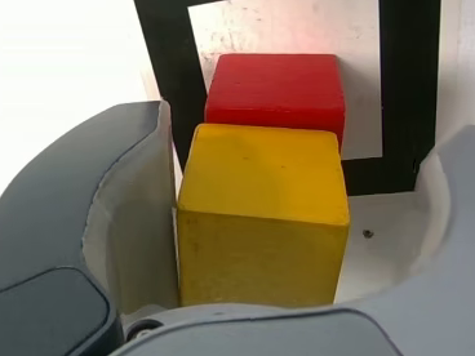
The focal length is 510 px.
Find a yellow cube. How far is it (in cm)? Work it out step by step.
Pixel: (263, 204)
Opposite edges: (177, 214), (349, 216)
Size in pixels = sqrt((349 - 177)^2 + (216 - 214)^2) = 172 px
Actual size ≈ 3.9 cm
Distance from the camera = focal length * actual size / size in pixels = 510 * 3.9 / 172 = 11.6 cm
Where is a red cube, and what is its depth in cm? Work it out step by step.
Pixel: (287, 90)
Opposite edges: (213, 78), (344, 101)
Size in pixels = sqrt((344 - 213)^2 + (101 - 78)^2) = 133 px
Actual size ≈ 4.1 cm
Distance from the camera = focal length * actual size / size in pixels = 510 * 4.1 / 133 = 15.7 cm
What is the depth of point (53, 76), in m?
0.20
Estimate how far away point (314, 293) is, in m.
0.12
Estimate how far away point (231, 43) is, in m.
0.18
